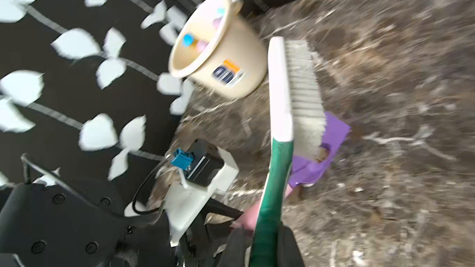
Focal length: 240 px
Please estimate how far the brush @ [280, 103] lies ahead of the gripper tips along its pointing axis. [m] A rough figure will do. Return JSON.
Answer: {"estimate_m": 0.05}
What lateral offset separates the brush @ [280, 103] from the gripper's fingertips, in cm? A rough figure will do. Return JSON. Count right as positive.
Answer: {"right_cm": 1}
